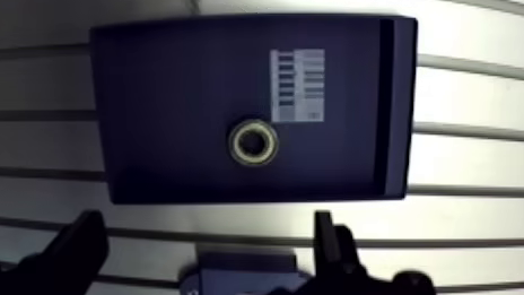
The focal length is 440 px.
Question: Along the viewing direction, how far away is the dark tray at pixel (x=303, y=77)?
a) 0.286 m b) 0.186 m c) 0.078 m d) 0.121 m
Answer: a) 0.286 m

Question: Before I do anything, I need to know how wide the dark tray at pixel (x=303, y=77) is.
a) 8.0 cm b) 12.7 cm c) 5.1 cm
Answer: b) 12.7 cm

